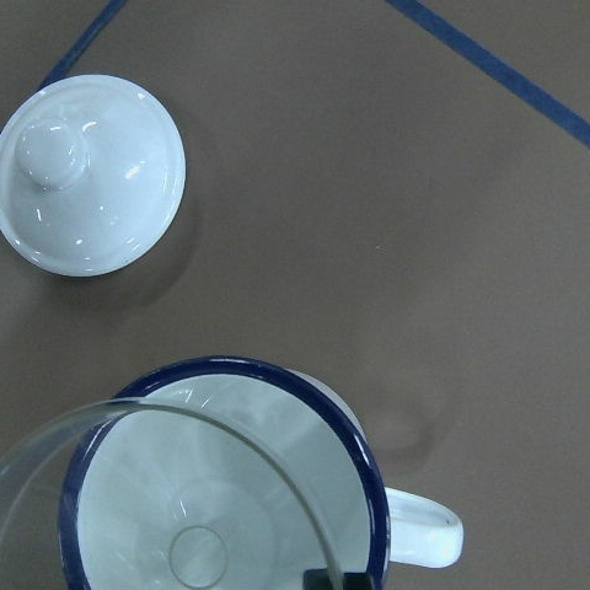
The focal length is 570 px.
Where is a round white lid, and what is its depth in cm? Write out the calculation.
Position in the image: (89, 169)
Edges: (87, 75), (87, 275)
Apparent span = 275 - 75 = 200 px
Physical span ≈ 10.6 cm
Distance = focal length · physical span / apparent span = 570 · 10.6 / 200 = 30.2 cm
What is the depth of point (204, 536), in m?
0.204
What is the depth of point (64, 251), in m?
0.291
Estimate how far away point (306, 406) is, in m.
0.194
